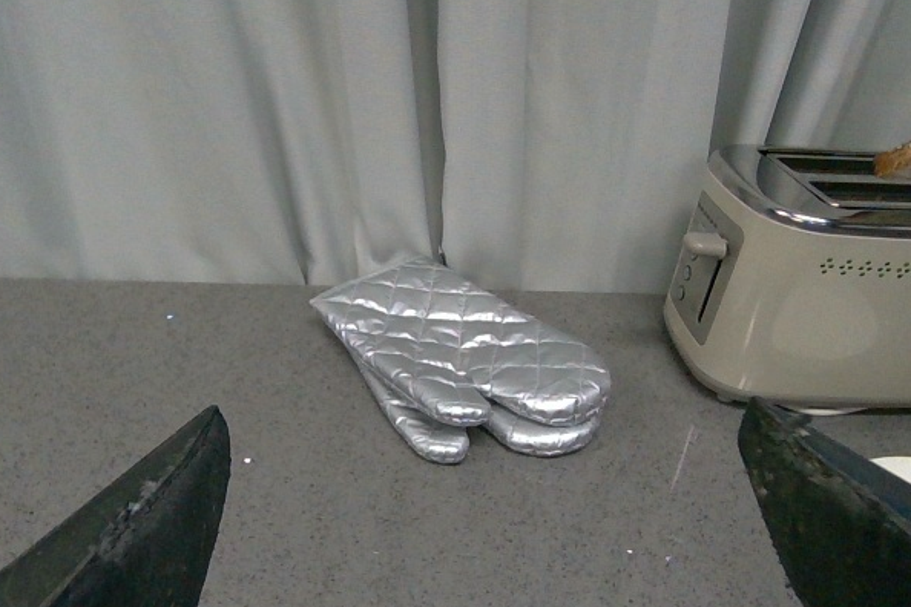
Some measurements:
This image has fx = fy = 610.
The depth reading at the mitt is 53.9 cm.
